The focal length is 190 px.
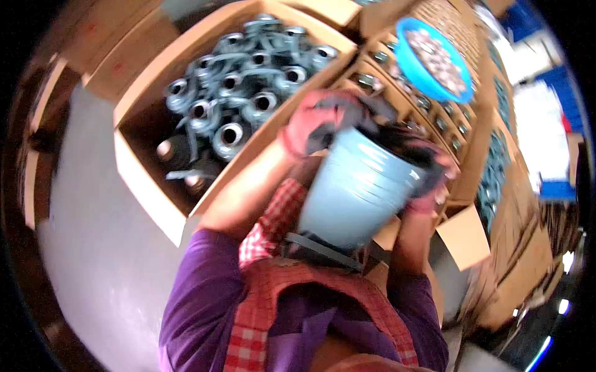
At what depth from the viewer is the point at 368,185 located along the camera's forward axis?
0.205 metres

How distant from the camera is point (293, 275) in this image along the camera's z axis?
0.737 feet

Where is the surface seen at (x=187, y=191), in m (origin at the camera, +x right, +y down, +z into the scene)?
(-0.290, 0.012, 0.462)

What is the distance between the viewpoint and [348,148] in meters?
0.203

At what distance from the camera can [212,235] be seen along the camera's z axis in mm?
243

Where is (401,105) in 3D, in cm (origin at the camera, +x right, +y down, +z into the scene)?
(36.6, -28.2, 54.8)

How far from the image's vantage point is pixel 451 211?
24.63 inches

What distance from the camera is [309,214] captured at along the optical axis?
29.2 centimetres

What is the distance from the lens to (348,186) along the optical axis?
220 millimetres

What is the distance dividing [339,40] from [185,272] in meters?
0.719

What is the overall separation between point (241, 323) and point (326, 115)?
228 millimetres

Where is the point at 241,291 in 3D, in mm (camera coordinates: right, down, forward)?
(-63, 121, 195)

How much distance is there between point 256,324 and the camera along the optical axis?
0.491 ft

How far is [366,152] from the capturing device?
192 mm
